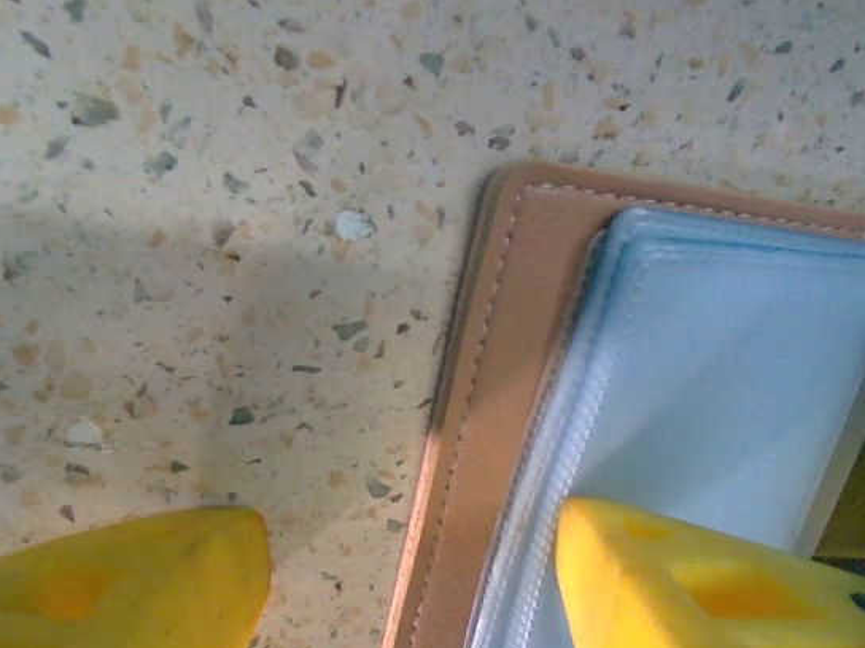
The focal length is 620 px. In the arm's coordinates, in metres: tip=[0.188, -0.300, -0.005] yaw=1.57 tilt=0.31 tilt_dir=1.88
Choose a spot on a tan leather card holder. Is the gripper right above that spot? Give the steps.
Tan leather card holder: at (544, 210)
Going straight down, the gripper lands at: (402, 528)
Offset right in the image: about 0.018 m
Offset up in the image: about 0.048 m
Image right, in the arm's axes = (cos(yaw), sin(yaw)) = (cos(1.57), sin(1.57)) = (0.001, 1.000)
Image up, in the arm's axes = (-sin(yaw), cos(yaw)) = (-1.000, 0.001)
Move = offset right * image right + offset up * image up = 0.018 * (0.001, 1.000) + 0.048 * (-1.000, 0.001) = (-0.048, 0.018) m
New position = tip + move = (0.188, -0.300) + (-0.048, 0.018) = (0.140, -0.282) m
Distance to move = sqrt((-0.048)^2 + 0.018^2) = 0.051 m
Lined up (within 0.02 m)? 0.051 >= 0.02, so no
